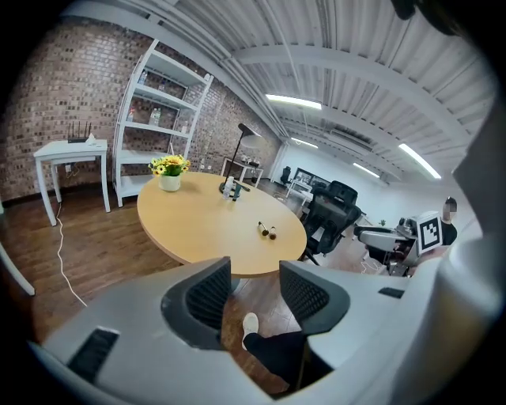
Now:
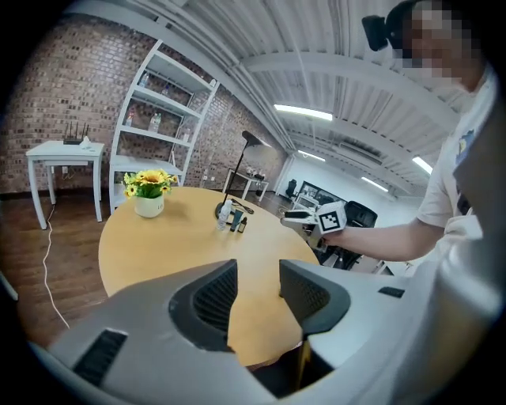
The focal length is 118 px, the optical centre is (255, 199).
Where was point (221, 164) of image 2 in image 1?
[217, 153]
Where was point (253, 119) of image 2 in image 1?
[246, 108]
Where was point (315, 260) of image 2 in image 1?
[300, 224]
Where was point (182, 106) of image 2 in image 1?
[178, 100]
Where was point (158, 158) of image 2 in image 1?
[157, 150]
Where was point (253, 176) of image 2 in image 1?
[248, 164]
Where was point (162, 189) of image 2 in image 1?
[183, 168]
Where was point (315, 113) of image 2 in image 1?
[306, 102]
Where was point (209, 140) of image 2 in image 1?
[205, 130]
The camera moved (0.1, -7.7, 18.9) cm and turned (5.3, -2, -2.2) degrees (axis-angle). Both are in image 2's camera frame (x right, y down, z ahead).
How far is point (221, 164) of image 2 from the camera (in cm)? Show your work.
Match in image 1: (217, 153)
Lens distortion: small
With the camera's turn undone = (217, 153) rotated by (-5.3, 2, 2.2) degrees = (224, 164)
Disparity in x = 224 - 221 = 3 px, too small to triangulate
Estimated depth ≈ 300.9 cm
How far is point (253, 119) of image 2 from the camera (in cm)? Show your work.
Match in image 1: (246, 108)
Lens distortion: too large to triangulate
Estimated depth ≈ 312.1 cm
